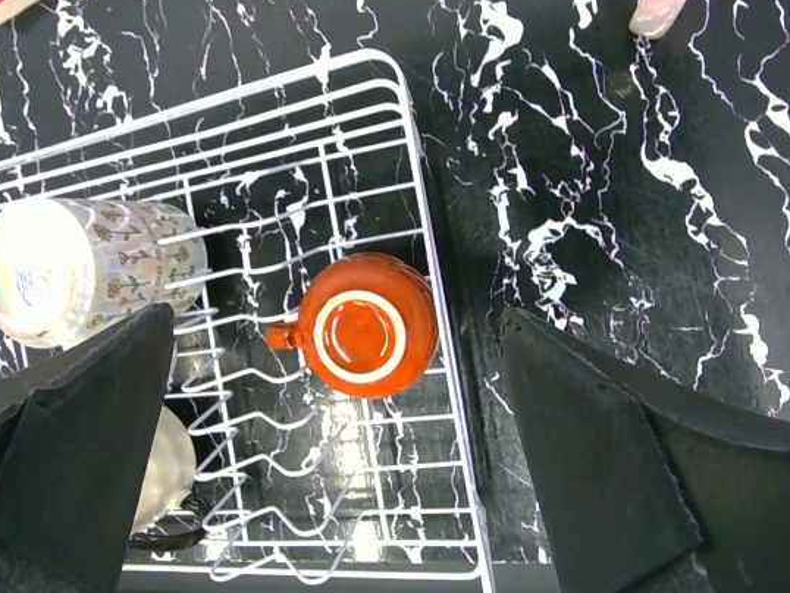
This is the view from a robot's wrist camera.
**Question:** Would a rightward sideways sweep of the gripper, in the camera's view, be the direction that could clip the cream flowered cup seen at (66, 266)?
**Answer:** no

**Question:** If the cream flowered cup seen at (66, 266) swapped spots with whatever lies at the centre of the frame, would the centre item head left or right?
**Answer:** left

